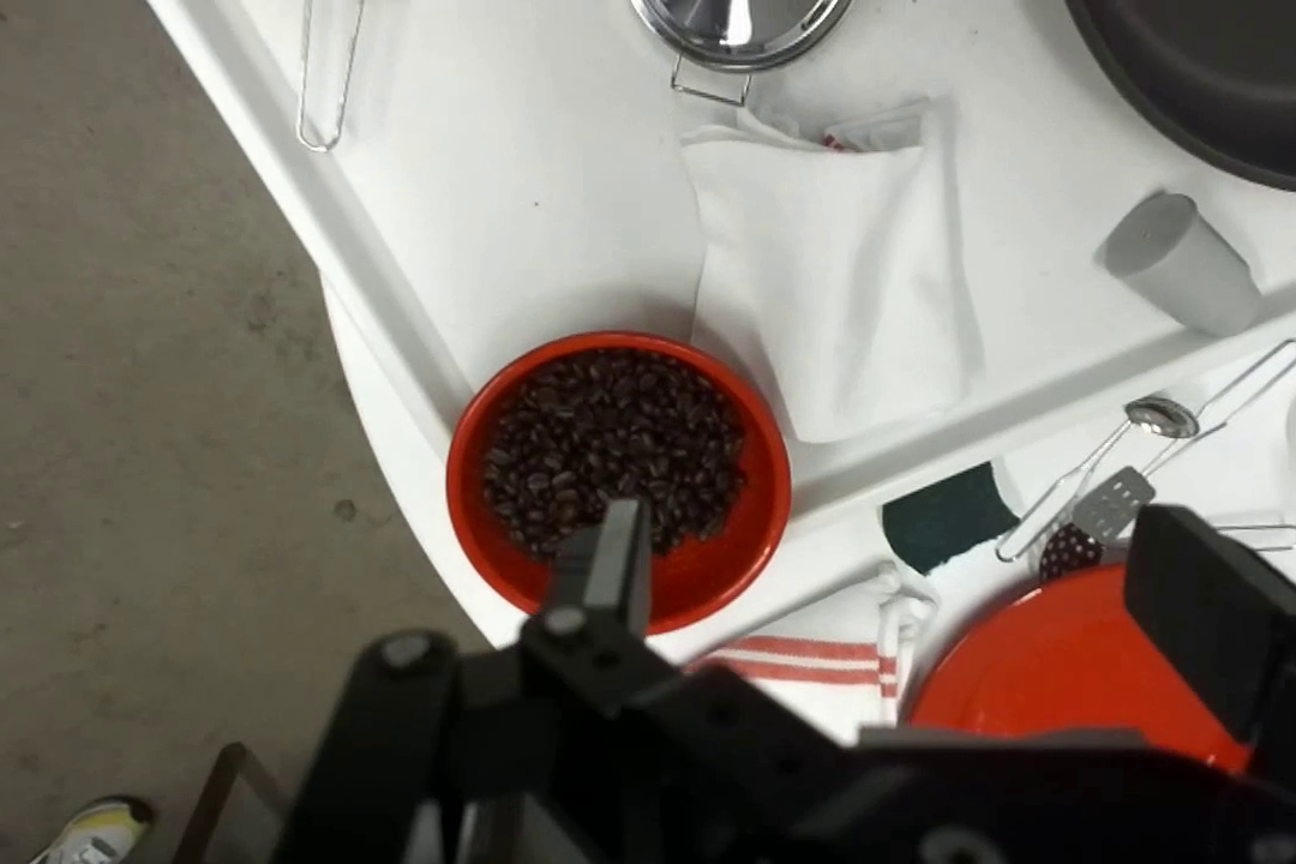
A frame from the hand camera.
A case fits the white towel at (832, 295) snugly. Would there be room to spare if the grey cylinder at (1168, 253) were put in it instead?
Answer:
yes
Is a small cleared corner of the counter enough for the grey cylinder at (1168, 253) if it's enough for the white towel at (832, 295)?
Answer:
yes
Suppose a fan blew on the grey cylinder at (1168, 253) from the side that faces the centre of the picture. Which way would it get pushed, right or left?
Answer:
right
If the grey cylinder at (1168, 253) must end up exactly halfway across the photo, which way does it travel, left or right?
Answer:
left
